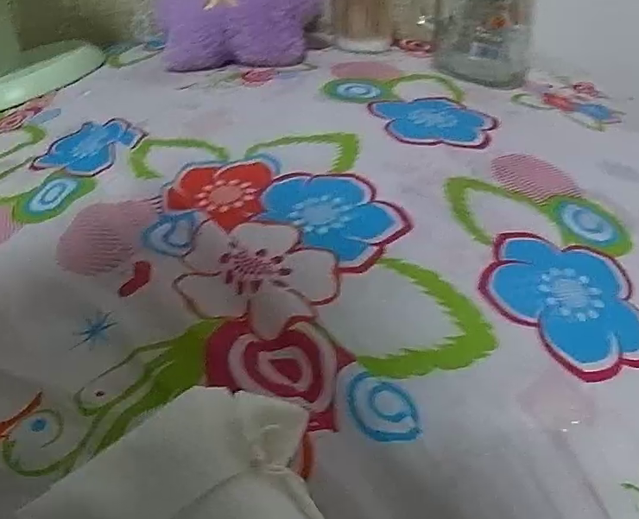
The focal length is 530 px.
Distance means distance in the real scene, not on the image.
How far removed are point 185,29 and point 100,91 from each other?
0.09 m

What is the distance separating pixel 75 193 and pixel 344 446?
20.8 cm

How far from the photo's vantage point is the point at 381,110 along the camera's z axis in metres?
0.35

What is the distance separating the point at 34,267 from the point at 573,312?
0.761 feet

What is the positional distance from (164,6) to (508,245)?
1.180 ft

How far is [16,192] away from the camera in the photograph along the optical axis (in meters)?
0.28

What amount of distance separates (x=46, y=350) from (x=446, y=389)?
5.63 inches

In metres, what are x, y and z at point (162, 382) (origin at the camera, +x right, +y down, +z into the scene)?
(-0.051, 0.039, 0.165)

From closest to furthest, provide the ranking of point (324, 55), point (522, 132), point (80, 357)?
point (80, 357) < point (522, 132) < point (324, 55)

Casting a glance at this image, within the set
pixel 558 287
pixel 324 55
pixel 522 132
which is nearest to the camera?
pixel 558 287

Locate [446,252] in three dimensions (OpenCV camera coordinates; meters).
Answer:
(0.054, -0.005, 0.222)

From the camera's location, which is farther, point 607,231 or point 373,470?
point 607,231

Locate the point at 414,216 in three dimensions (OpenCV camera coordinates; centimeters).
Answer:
(4.3, -2.1, 24.4)

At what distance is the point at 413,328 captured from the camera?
0.609 feet

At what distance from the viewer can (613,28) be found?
1.578 feet

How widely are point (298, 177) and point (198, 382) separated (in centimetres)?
13.7

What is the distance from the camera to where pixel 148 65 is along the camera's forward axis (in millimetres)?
473

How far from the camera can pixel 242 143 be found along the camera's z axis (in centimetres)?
30.7

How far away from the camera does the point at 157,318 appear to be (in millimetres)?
189

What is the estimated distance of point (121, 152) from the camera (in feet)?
1.01

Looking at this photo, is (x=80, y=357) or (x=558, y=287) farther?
(x=558, y=287)

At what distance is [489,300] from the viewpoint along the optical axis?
199mm

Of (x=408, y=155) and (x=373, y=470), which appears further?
(x=408, y=155)
